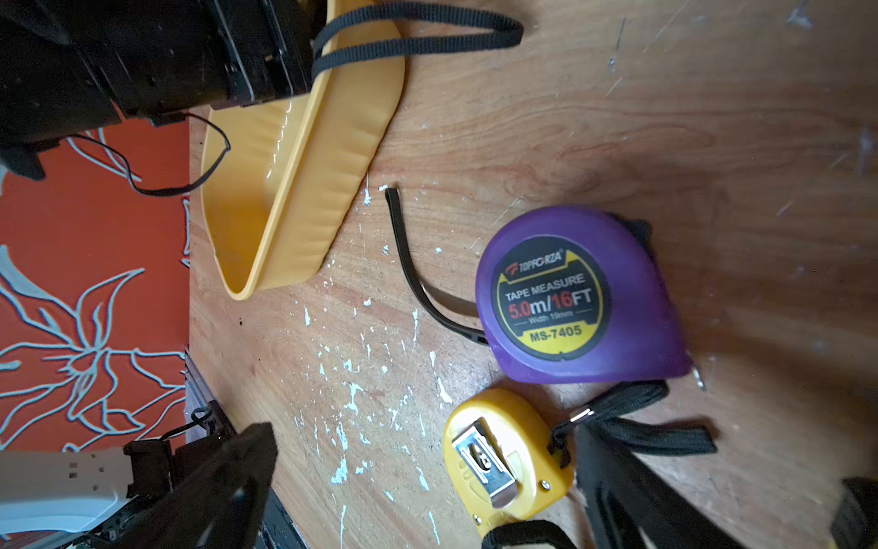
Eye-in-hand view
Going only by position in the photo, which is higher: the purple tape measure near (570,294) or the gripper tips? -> The purple tape measure near (570,294)
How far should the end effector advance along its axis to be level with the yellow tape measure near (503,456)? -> 31 millimetres
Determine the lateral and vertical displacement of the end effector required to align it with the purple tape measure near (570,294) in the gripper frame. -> Right 50 millimetres, up 30 millimetres
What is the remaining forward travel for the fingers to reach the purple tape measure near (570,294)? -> 34 millimetres
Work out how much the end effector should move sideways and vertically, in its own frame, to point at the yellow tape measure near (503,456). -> Right 34 millimetres, down 52 millimetres
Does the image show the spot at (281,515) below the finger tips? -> Yes
